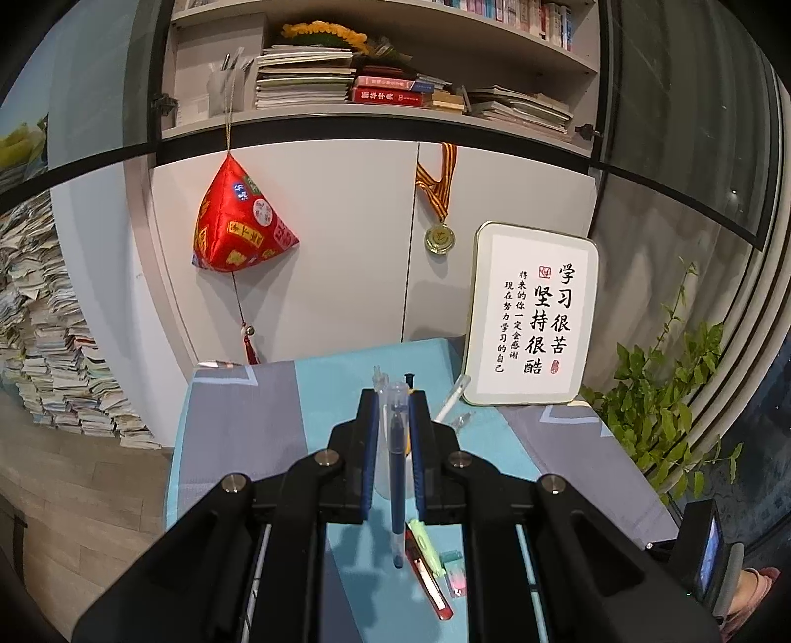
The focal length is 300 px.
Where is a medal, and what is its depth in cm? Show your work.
Pixel: (440, 240)
Opposite edges: (428, 250), (450, 228)
Size in pixels = sqrt((450 - 428)**2 + (250 - 228)**2) = 31 px
Real size ~ 6.5 cm
Distance = focal length * real size / size in pixels = 300 * 6.5 / 31 = 62.9 cm
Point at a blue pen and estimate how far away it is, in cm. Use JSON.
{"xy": [396, 425], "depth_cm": 10.9}
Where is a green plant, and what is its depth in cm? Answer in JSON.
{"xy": [646, 414], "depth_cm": 50.5}
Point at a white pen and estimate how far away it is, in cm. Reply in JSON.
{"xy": [462, 383], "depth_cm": 25.2}
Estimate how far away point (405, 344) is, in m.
0.501
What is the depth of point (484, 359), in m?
0.382
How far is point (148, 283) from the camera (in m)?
0.436
